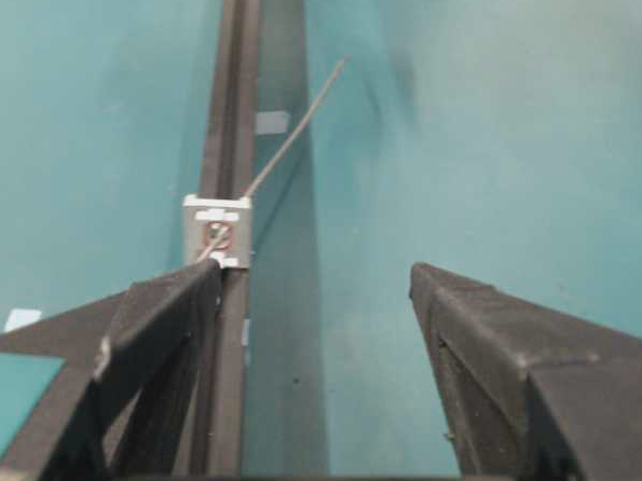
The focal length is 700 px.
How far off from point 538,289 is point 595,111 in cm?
14.7

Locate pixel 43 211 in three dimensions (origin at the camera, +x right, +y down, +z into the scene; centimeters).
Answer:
(-11.3, -1.2, 28.7)

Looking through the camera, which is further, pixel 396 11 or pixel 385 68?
pixel 396 11

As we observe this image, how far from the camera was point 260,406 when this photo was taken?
234 millimetres

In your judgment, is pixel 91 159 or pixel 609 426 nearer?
pixel 609 426

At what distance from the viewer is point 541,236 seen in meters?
0.308

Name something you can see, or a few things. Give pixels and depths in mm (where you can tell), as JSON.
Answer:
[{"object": "wire", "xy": [297, 131]}, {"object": "fitting", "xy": [218, 209], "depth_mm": 208}]

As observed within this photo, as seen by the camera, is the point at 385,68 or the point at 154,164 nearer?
the point at 154,164

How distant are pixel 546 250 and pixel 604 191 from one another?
0.058m

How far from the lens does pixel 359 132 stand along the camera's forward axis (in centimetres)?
34.9

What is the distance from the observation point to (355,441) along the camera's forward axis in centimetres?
22.9

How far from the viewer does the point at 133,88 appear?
353mm

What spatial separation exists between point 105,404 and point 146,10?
362mm

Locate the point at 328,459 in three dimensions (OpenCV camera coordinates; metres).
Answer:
(0.002, 0.070, 0.223)

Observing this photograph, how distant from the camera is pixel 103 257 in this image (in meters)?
0.273

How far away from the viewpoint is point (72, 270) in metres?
0.267

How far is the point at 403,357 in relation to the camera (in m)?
0.254

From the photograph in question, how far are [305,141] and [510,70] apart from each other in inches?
5.63
